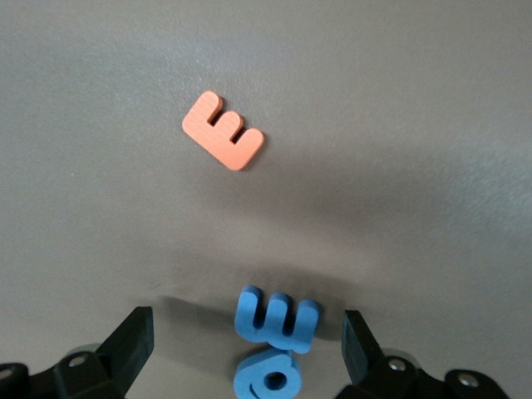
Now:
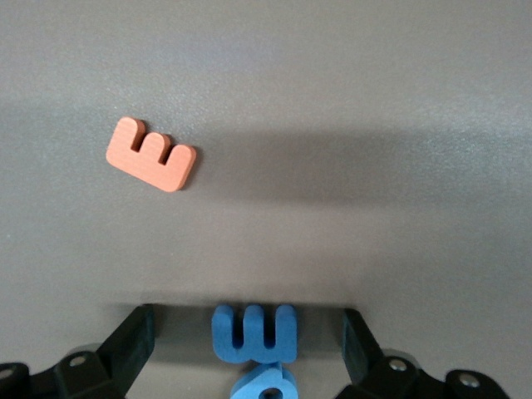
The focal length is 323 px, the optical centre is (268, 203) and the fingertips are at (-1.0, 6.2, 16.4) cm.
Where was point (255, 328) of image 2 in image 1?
[278, 314]
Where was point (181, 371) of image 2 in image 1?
[198, 336]
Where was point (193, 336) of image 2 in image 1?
[217, 307]
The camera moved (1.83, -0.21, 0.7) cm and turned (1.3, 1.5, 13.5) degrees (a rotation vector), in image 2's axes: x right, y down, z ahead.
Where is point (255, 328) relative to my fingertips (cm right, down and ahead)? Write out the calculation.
In image 1: (278, 314)
Lens distortion: small
Corrected for the turn = (278, 314) rotated by (-1.3, -1.5, -13.5) degrees = (296, 318)
Shift in x = 296 − 255 = 41 px
Pixels from centre = 296 − 268 = 28 px
Depth = (focal length × move right − pixels from centre × move ahead) / shift = (323 × 1.83 − 28 × 0.7) / 41 = (591.09 − 19.6) / 41 = 571.49 / 41 = 13.9 cm
Right of the camera = (x − centre x) × depth / focal length = (255 − 268) × 13.9 / 323 = -0.6 cm
Down from the camera = (y − centre y) × depth / focal length = (328 − 203) × 13.9 / 323 = 5.4 cm
Offset = (right, down, depth) − fingertips = (-0.6, 5.4, 13.9) − (-1.0, 6.2, 16.4) = (0.4, -0.8, -2.5) cm
Is that point where the fingertips would close? maybe
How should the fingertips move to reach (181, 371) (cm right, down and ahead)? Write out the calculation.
In image 1: (198, 336)
Lens distortion: small
Corrected for the turn = (198, 336) rotated by (-1.3, -1.5, -13.5) degrees = (223, 359)
Shift in x = 223 − 181 = 42 px
Pixels from centre = 223 − 268 = -45 px
Depth = (focal length × move right − pixels from centre × move ahead) / shift = (323 × 1.83 − (-45) × 0.7) / 42 = (591.09 − (-31.5)) / 42 = 622.59 / 42 = 14.8 cm
Right of the camera = (x − centre x) × depth / focal length = (181 − 268) × 14.8 / 323 = -4.0 cm
Down from the camera = (y − centre y) × depth / focal length = (371 − 203) × 14.8 / 323 = 7.7 cm
Offset = (right, down, depth) − fingertips = (-4.0, 7.7, 14.8) − (-1.0, 6.2, 16.4) = (-3.0, 1.5, -1.6) cm
Is that point where the fingertips would close? maybe
